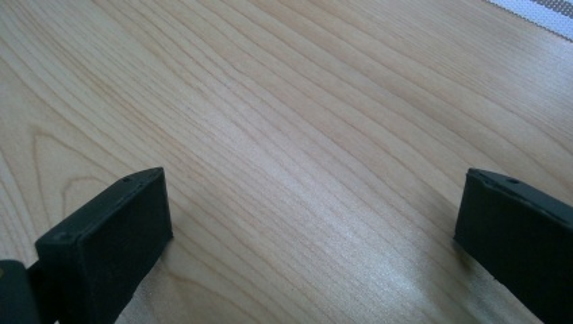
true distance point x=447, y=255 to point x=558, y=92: 3.5 in.
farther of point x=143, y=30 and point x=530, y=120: Point x=143, y=30.
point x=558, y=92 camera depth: 4.8 in.
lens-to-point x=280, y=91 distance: 4.8 in.
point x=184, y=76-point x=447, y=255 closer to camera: Point x=447, y=255.
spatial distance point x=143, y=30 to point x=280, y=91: 2.9 in.
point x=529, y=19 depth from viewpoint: 5.6 in.
